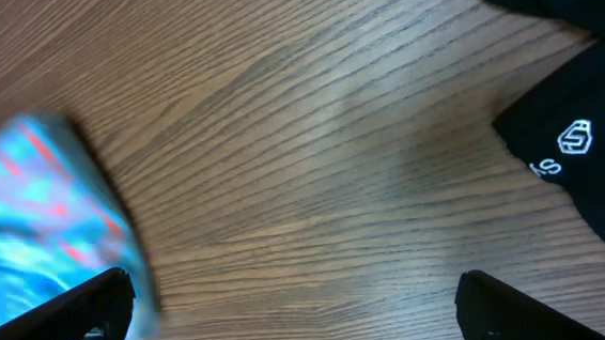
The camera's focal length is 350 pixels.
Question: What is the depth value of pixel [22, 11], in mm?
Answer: 292 millimetres

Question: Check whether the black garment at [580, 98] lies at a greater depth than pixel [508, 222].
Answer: no

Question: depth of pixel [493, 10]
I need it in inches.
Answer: 7 inches

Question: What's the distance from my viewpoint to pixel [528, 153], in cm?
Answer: 19 centimetres

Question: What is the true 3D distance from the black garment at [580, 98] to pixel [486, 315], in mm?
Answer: 152 millimetres

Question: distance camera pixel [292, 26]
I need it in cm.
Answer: 23 centimetres

